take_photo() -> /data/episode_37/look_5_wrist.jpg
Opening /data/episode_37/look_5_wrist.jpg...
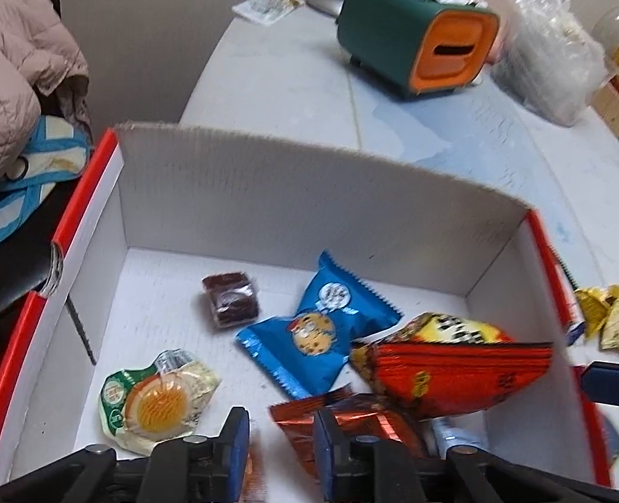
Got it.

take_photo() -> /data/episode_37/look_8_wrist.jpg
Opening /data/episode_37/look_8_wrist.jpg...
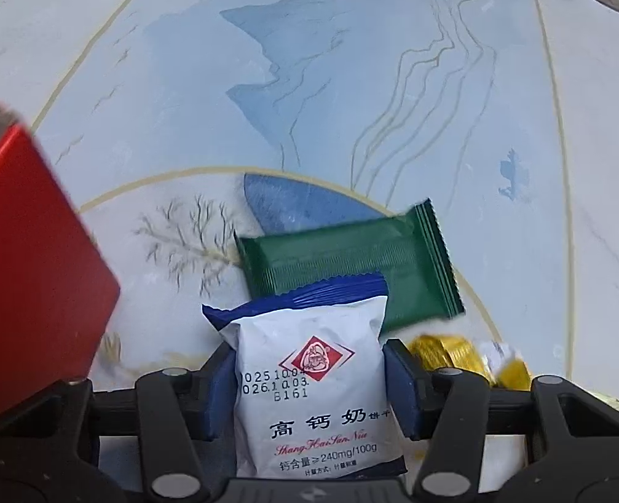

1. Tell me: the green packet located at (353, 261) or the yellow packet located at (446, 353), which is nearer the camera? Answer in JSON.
{"estimate": "yellow packet"}
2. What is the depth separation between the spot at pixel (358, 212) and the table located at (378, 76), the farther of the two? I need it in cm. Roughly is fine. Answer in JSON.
{"estimate_cm": 4}
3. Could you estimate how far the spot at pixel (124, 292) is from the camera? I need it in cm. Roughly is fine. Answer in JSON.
{"estimate_cm": 17}
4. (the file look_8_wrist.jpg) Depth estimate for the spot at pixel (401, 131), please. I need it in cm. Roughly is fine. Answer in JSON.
{"estimate_cm": 23}
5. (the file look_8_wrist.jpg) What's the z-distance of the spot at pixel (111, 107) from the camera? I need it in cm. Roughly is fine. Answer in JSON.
{"estimate_cm": 21}
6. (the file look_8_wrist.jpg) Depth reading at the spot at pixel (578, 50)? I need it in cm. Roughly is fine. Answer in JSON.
{"estimate_cm": 30}
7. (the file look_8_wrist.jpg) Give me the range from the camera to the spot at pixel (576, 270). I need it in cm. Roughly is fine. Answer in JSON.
{"estimate_cm": 22}
